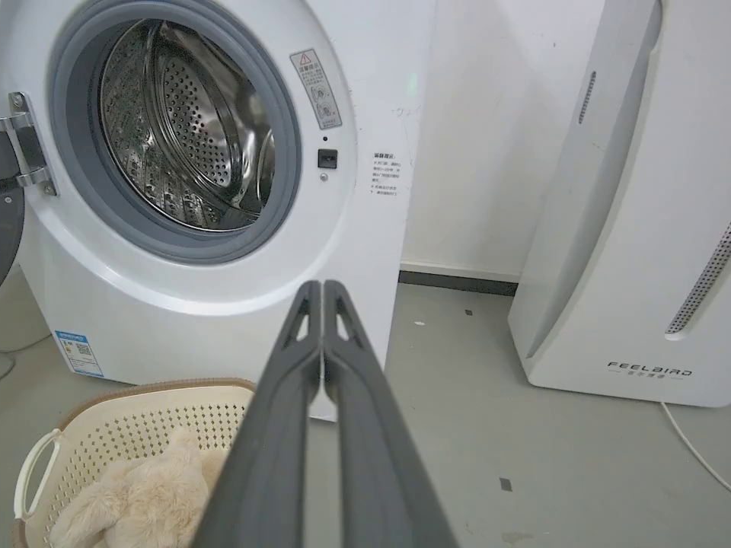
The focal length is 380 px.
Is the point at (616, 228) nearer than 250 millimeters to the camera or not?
No.
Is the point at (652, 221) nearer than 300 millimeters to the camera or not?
No.
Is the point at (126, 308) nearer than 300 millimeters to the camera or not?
No.
